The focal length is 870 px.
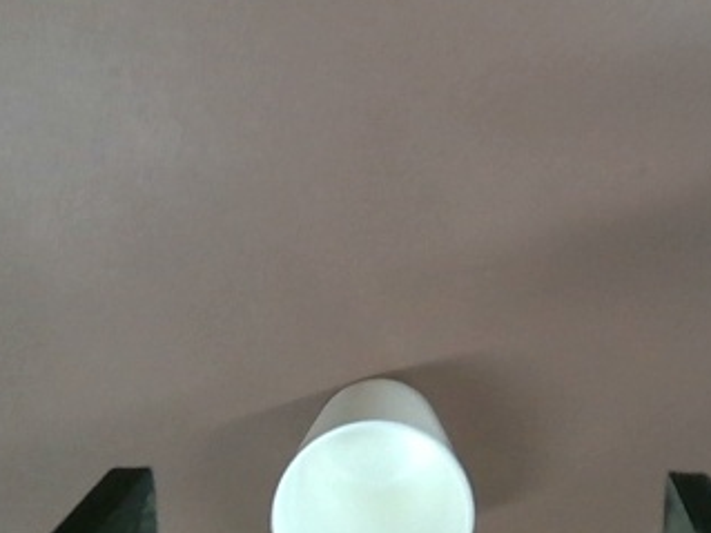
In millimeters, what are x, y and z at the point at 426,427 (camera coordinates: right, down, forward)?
(29, 64, 351)

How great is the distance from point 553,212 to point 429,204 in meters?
0.058

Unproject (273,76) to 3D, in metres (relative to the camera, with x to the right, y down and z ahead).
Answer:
(-0.036, -0.085, 0.389)

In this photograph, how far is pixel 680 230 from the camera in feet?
1.292

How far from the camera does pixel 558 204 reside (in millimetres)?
394

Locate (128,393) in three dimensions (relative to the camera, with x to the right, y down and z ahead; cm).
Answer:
(-10.4, 5.8, 42.2)

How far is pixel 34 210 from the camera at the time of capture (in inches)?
16.01

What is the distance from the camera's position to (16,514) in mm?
437

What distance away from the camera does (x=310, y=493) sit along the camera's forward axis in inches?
14.80

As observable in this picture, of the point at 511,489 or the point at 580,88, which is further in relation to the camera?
the point at 511,489

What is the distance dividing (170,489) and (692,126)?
0.983 feet

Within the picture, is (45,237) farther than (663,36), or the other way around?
(45,237)

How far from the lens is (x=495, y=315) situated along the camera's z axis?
0.407 metres

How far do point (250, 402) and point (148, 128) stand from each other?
13.5 cm

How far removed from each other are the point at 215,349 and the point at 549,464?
169mm

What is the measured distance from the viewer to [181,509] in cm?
43.3

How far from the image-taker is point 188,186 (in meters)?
0.401

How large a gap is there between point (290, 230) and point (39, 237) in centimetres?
11.3

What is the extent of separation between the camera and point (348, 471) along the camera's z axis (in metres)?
0.419

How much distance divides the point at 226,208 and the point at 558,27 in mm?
172
